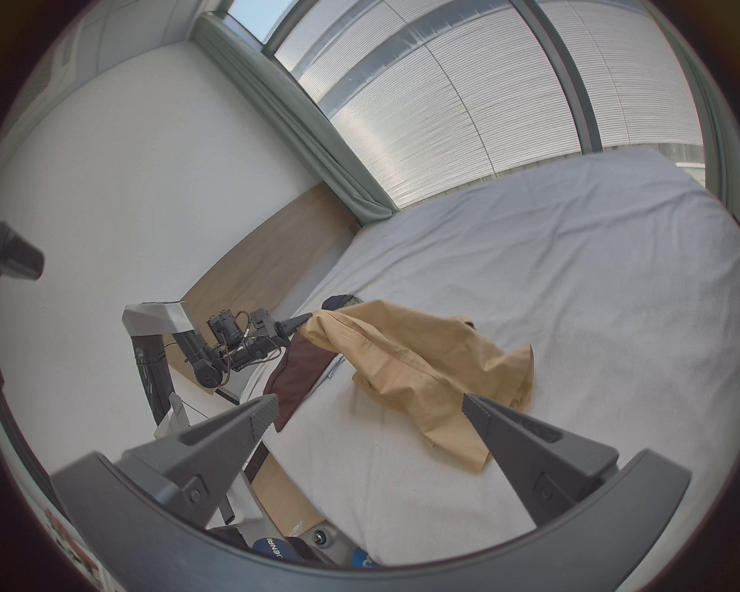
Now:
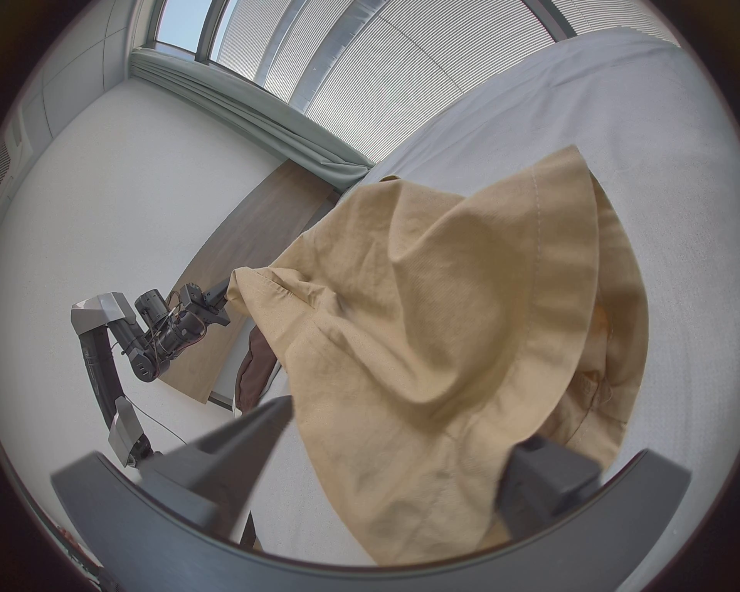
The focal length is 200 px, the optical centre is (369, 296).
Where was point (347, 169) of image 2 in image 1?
[374, 208]
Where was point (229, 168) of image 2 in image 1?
[268, 174]
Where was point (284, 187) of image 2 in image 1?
[315, 208]
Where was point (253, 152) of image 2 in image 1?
[291, 165]
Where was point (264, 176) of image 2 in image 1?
[299, 193]
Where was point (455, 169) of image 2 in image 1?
[478, 282]
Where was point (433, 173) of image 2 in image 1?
[462, 273]
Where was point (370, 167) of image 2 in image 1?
[394, 211]
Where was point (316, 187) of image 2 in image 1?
[342, 215]
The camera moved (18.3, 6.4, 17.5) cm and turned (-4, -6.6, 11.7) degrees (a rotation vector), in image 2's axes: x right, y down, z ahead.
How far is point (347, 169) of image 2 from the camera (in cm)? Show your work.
Same point in image 1: (374, 208)
Lens distortion: too large to triangulate
Depth ≈ 109.6 cm
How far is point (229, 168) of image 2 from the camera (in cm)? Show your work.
Same point in image 1: (268, 174)
Lens distortion: too large to triangulate
Depth ≈ 95.1 cm
